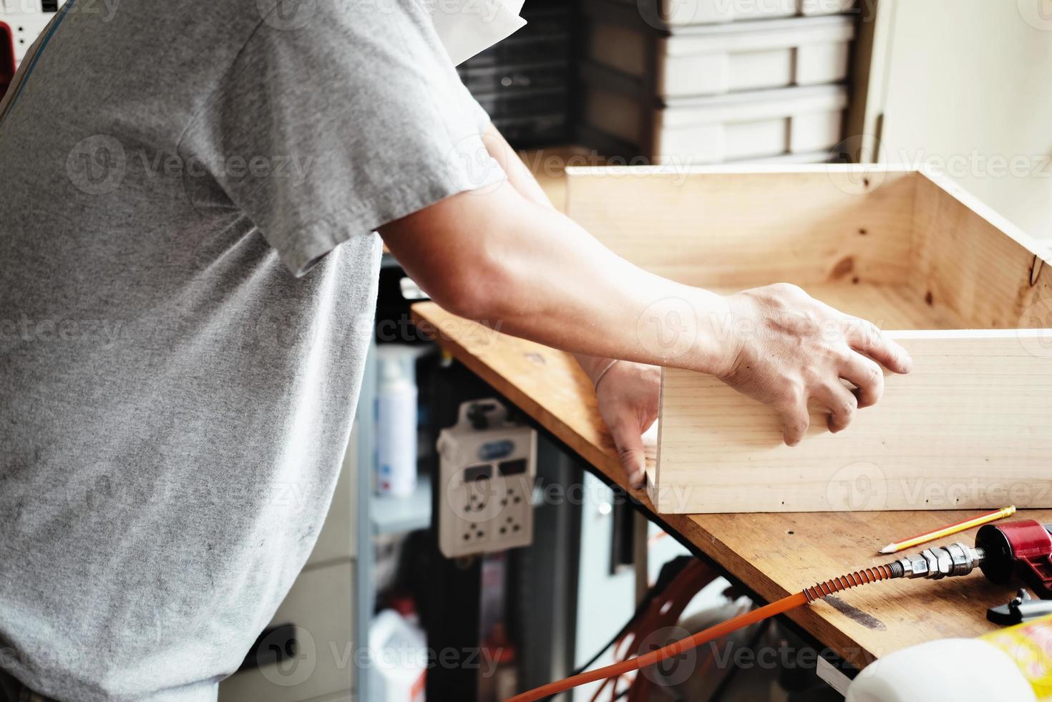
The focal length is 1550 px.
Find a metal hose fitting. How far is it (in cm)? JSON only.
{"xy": [942, 562], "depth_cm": 138.9}
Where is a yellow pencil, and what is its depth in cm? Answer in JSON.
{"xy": [949, 529], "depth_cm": 146.3}
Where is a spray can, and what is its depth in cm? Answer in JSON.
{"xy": [396, 424], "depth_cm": 244.9}
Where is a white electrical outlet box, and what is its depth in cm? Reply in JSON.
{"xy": [486, 482], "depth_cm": 222.5}
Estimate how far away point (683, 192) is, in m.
1.908
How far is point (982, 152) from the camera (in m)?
2.344
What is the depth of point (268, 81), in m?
1.236
